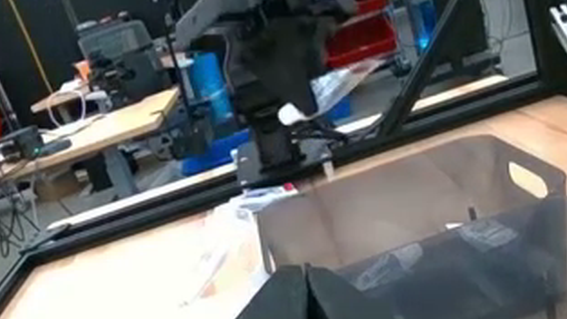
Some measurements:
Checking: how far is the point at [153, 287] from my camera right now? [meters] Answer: 0.594 meters
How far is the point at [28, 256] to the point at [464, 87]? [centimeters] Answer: 64.3 centimeters
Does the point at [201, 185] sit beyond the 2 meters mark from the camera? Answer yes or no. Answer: no
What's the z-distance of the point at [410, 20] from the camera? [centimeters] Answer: 448.4 centimeters
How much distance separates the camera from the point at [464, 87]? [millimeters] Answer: 846 millimeters
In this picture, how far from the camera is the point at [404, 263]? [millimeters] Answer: 341 millimeters
